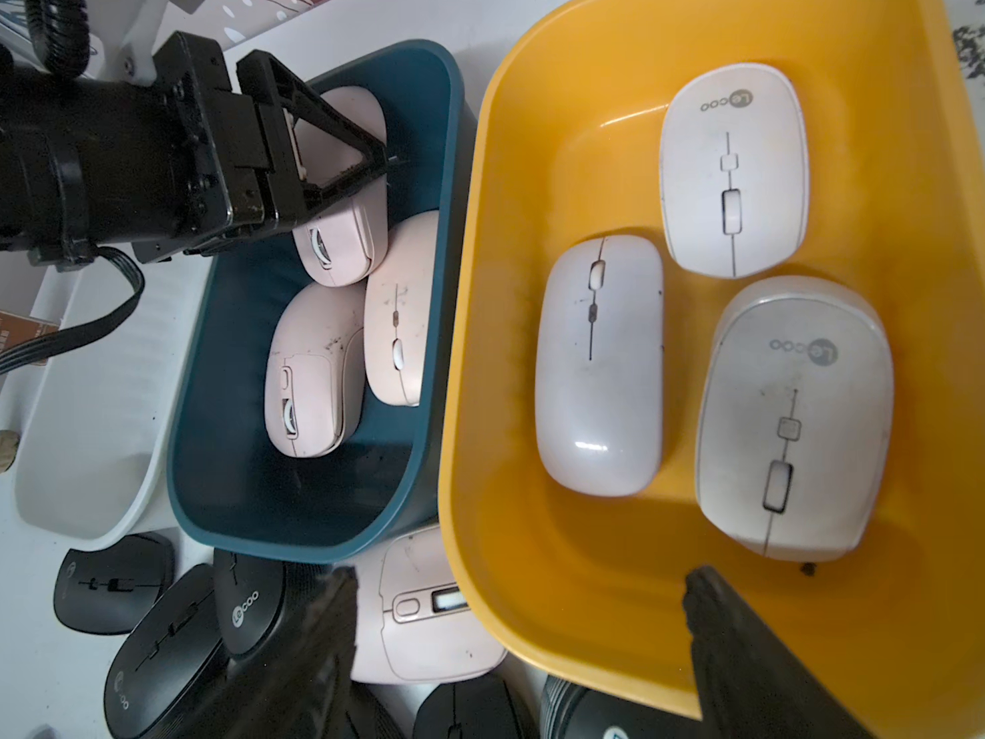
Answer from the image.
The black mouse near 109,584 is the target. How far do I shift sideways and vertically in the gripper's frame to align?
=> 0.269 meters left, 0.178 meters down
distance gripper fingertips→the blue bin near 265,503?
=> Approx. 0.224 meters
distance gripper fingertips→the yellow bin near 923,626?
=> Approx. 0.115 meters
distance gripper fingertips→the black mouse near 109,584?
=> Approx. 0.347 meters
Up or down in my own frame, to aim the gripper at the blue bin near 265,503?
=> Down
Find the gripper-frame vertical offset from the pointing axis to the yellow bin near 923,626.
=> 0.034 meters down
